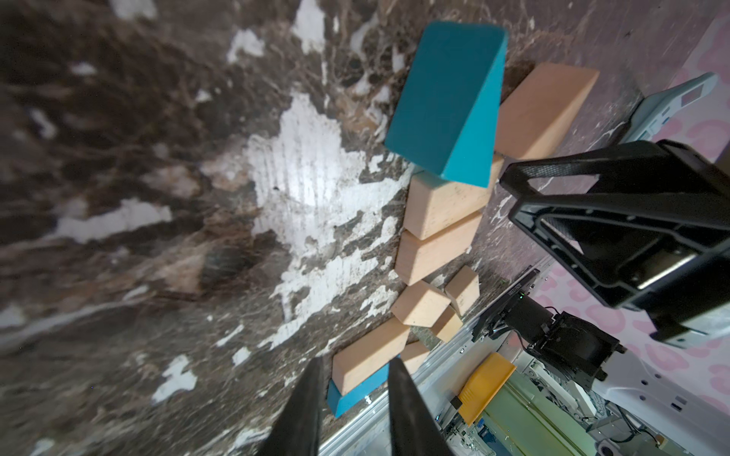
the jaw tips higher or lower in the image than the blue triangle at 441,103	Lower.
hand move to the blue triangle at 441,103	Right: 0.027 meters, up: 0.084 meters and forward: 0.027 meters.
